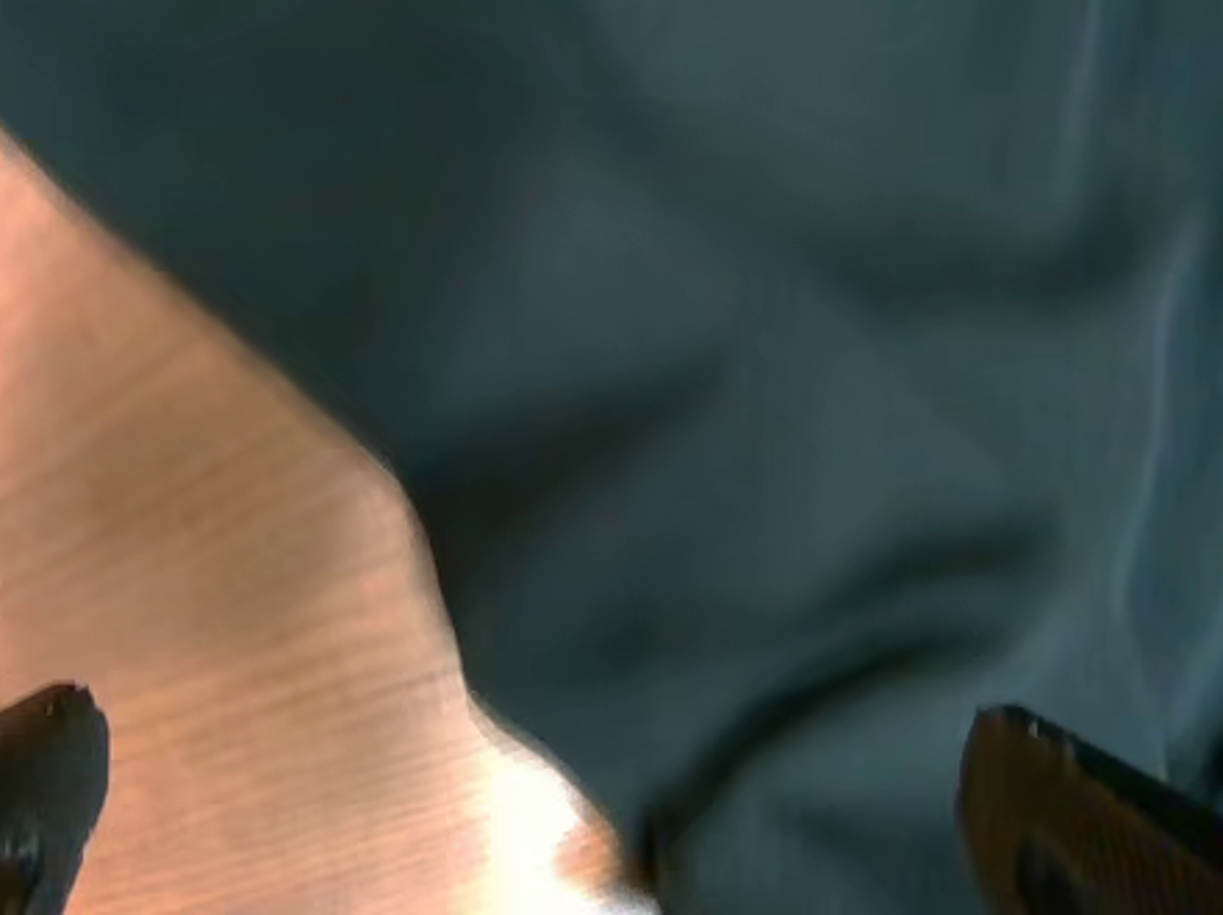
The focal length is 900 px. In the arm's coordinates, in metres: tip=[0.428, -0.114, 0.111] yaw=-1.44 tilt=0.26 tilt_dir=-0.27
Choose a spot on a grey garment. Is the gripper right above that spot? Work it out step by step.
Grey garment: pixel (822, 250)
Spot straight below the gripper: (481, 457)
Offset right in the picture ≈ 0.078 m
Offset up in the picture ≈ 0.048 m
Picture right, in the arm's axes = (cos(yaw), sin(yaw)) = (cos(-1.44), sin(-1.44)) = (0.130, -0.991)
Picture up, in the arm's axes = (-sin(yaw), cos(yaw)) = (0.991, 0.130)
Move = offset right * picture right + offset up * picture up = 0.078 * (0.130, -0.991) + 0.048 * (0.991, 0.130) = (0.058, -0.071) m
Goal = tip + move = (0.428, -0.114) + (0.058, -0.071) = (0.486, -0.185) m
Distance to move = sqrt(0.058^2 + (-0.071)^2) = 0.092 m
Lined up (within 0.02 m)? 0.092 >= 0.02, so no
